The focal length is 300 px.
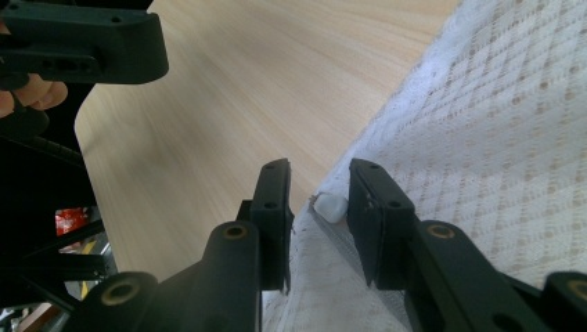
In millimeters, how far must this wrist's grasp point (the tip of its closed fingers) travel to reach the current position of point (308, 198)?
31

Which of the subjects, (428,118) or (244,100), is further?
(244,100)

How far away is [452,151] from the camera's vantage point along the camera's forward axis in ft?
0.379

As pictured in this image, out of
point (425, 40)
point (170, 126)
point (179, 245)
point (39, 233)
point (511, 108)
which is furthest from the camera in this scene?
point (39, 233)

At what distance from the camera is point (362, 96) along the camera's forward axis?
0.473 feet

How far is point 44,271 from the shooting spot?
3.660ft

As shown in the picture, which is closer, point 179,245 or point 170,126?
point 179,245

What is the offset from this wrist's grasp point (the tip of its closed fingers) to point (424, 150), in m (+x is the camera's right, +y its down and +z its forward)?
(0.044, -0.013, 0.009)

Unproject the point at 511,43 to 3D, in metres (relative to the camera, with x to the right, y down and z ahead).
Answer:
(0.083, -0.047, 0.114)

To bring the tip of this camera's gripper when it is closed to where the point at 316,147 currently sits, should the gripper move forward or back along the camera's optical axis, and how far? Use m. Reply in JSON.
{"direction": "forward", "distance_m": 0.038}

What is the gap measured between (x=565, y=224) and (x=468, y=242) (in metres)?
0.054

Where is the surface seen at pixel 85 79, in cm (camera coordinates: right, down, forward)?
(-7.1, -2.9, 10.2)

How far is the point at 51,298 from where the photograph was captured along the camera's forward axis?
1.095 meters

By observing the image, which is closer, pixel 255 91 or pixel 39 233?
pixel 255 91

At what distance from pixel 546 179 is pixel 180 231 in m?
0.179

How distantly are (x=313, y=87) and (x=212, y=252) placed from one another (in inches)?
4.63

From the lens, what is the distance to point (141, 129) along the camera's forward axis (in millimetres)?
243

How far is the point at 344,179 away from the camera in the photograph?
0.446 ft

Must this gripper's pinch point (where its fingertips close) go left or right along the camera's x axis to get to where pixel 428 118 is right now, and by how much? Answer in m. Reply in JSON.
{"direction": "right", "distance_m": 0.047}

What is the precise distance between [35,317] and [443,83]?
1.833 m

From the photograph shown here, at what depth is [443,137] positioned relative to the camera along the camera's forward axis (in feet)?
0.387

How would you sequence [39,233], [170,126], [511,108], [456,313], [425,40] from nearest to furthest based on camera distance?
[456,313], [511,108], [425,40], [170,126], [39,233]

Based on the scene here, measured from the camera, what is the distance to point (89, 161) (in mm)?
276

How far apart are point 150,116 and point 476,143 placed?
0.747 feet

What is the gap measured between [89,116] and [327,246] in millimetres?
293

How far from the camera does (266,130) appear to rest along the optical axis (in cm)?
17.1

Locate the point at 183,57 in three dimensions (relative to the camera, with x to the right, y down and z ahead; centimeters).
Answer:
(-8.8, -8.7, 24.0)
